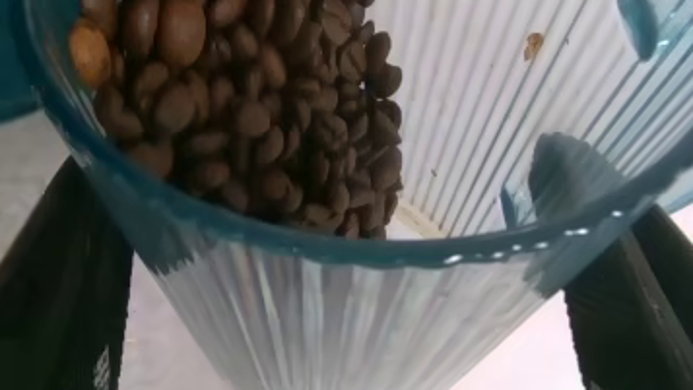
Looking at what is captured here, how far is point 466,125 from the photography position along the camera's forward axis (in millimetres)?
143

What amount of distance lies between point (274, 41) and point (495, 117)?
0.166 feet

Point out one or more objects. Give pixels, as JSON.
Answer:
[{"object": "ribbed translucent cup", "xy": [451, 268]}]

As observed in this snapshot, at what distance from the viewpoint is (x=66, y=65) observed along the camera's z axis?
84 mm

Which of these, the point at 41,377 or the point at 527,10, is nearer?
the point at 41,377

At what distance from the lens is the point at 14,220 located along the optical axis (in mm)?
222

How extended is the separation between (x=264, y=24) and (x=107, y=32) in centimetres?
3.0

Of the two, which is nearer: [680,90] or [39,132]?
[680,90]

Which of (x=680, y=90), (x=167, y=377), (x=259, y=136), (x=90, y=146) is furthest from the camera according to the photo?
(x=167, y=377)

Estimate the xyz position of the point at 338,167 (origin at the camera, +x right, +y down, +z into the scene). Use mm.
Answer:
(-2, -5, 119)

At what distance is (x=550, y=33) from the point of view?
0.120m

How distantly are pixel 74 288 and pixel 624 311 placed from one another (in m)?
0.075

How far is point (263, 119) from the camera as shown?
111 mm

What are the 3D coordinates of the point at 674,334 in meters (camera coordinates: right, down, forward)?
(0.040, 0.017, 0.082)

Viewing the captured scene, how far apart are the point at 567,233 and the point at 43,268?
66 mm

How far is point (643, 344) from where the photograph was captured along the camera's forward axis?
8.6 cm

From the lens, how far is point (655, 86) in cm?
9.8

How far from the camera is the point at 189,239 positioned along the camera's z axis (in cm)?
6.7
